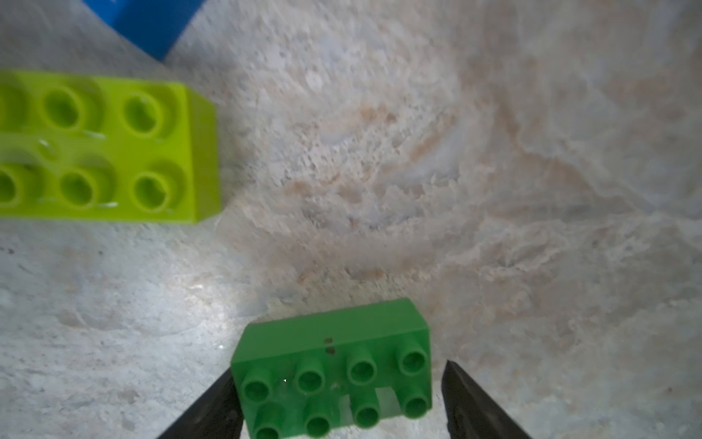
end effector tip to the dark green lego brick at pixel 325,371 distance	21 mm
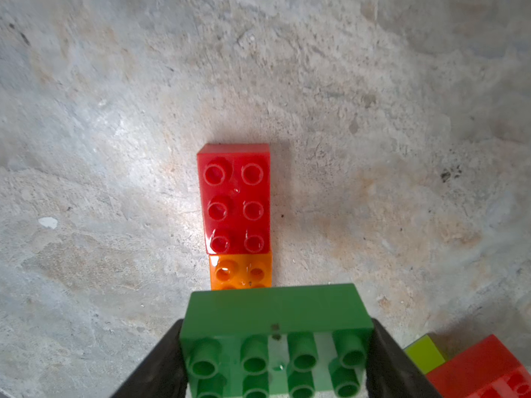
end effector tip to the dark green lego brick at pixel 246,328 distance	18 mm
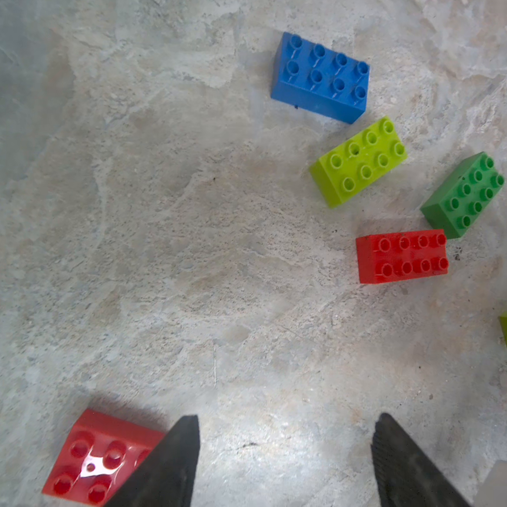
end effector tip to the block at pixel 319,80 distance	181 mm
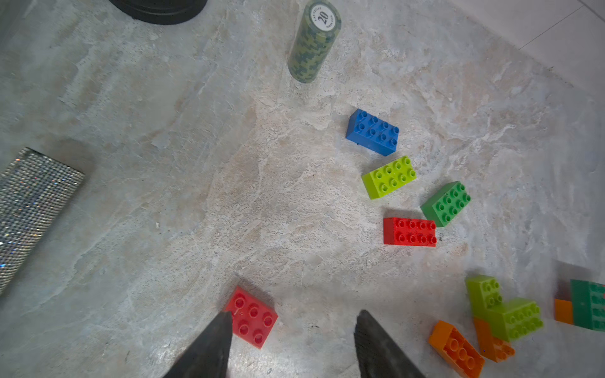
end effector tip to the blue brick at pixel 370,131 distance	222 mm
